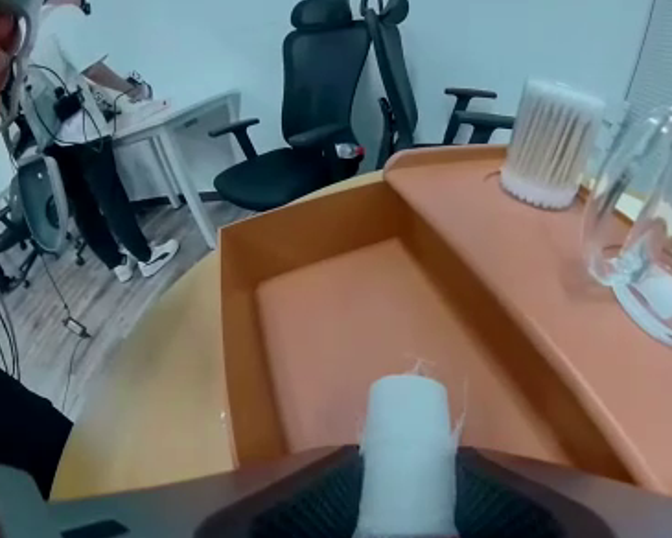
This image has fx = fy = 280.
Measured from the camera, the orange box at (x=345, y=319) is 0.186 metres away.
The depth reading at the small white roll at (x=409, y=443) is 0.088 metres.
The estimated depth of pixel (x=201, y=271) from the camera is 0.260 metres.
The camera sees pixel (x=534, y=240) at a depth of 0.127 metres.
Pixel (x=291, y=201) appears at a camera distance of 1.036 metres.
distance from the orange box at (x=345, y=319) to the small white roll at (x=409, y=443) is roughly 0.104 metres
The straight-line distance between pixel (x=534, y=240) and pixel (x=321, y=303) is 0.146 metres.
